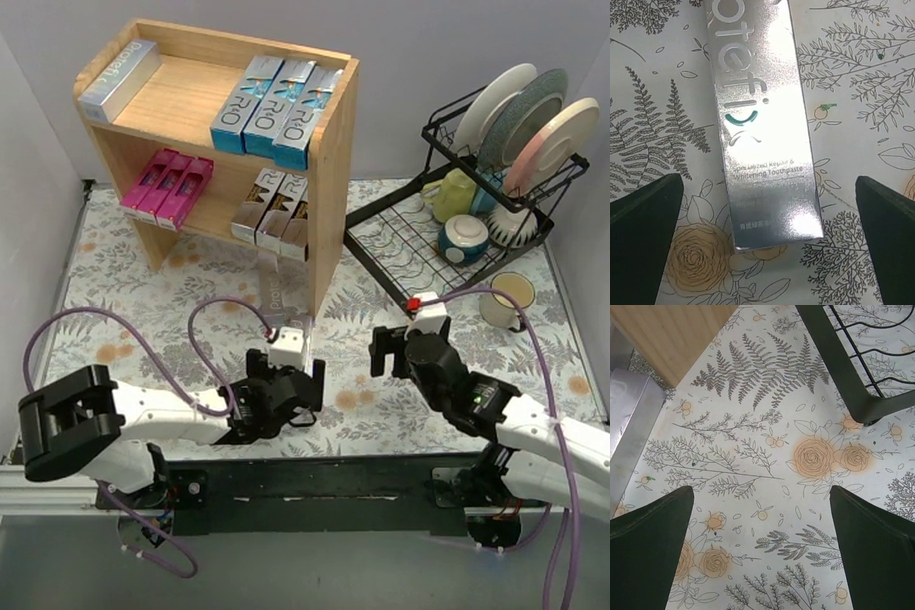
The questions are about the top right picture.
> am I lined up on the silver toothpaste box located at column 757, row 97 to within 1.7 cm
no
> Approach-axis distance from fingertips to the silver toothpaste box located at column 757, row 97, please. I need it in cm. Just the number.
3.1
